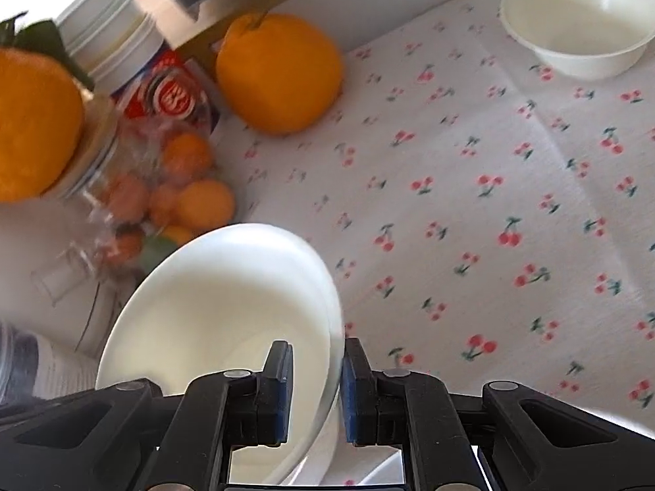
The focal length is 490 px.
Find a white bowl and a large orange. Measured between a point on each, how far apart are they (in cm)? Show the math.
White bowl: pixel (590, 15), depth: about 29.0 cm
Large orange: pixel (279, 69), depth: about 33.2 cm
Gap in the image plane: about 22.7 cm
Depth gap = 33.2 - 29.0 = 4.2 cm
Straight-line distance = sqrt(gap in the image plane^2 + depth gap^2) = sqrt(22.7^2 + 4.2^2) = 23.1 cm
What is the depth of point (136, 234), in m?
0.33
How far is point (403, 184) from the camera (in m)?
0.31
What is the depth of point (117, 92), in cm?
34.9
